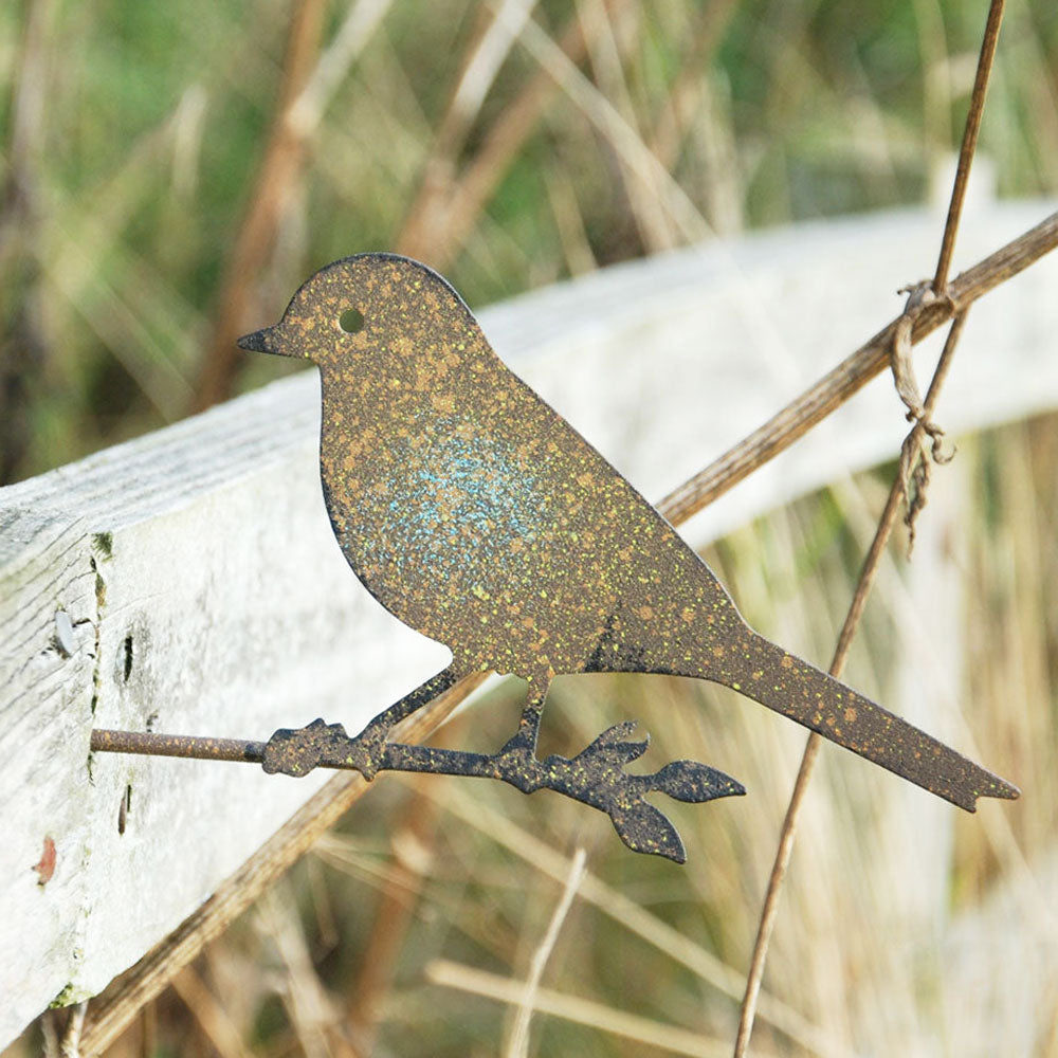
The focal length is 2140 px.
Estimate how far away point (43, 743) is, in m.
0.383
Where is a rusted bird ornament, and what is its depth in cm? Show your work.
Pixel: (530, 561)
Opposite edges: (266, 328), (969, 809)
Span in the image = √((969 − 266)² + (809 − 328)²) = 852 px
Real span ≈ 16.2 cm
Depth = focal length × real span / span in the image = 2140 × 16.2 / 852 = 40.7 cm
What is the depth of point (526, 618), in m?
0.407
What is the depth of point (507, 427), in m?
0.409
